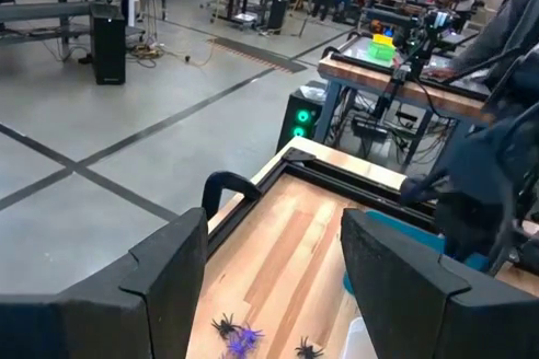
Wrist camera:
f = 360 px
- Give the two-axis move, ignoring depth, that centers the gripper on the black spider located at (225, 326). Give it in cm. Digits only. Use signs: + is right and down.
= (-3.5, 26.6)
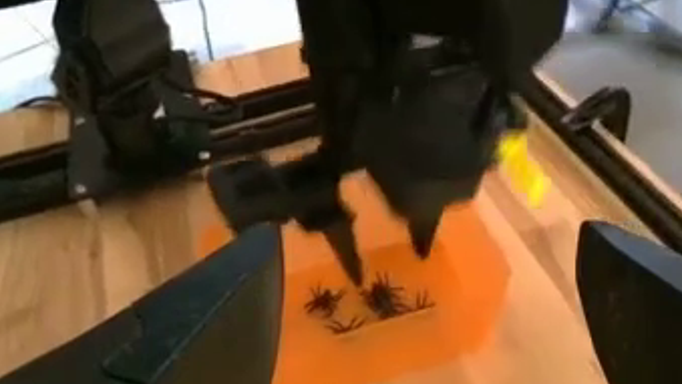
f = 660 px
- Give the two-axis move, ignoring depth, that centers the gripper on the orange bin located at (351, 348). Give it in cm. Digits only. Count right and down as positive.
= (-2.8, 19.8)
